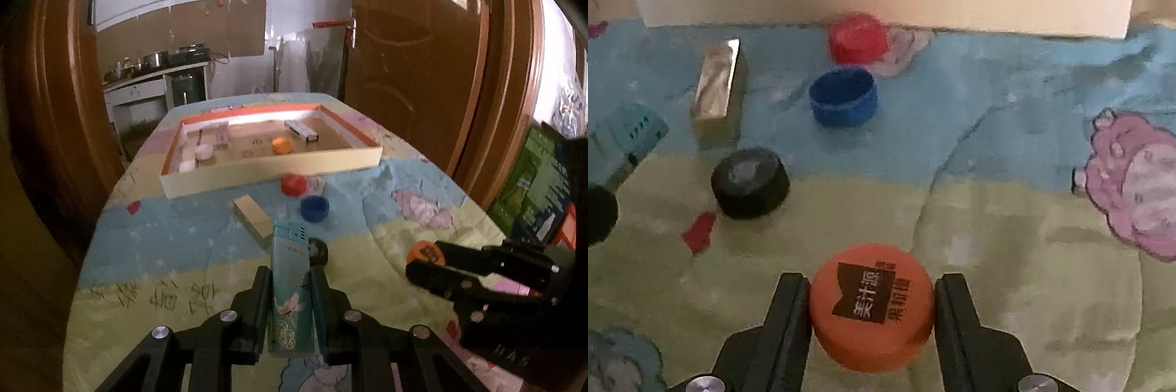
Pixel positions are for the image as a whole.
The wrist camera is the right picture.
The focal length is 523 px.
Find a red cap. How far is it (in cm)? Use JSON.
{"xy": [857, 38], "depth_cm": 25.9}
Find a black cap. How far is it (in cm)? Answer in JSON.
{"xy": [752, 180], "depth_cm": 19.5}
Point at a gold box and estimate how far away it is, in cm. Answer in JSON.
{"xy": [722, 89], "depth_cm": 23.4}
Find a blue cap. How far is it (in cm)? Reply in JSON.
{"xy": [844, 97], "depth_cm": 23.4}
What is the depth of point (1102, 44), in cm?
25.1
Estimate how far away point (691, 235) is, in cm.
19.4
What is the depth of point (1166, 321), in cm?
14.4
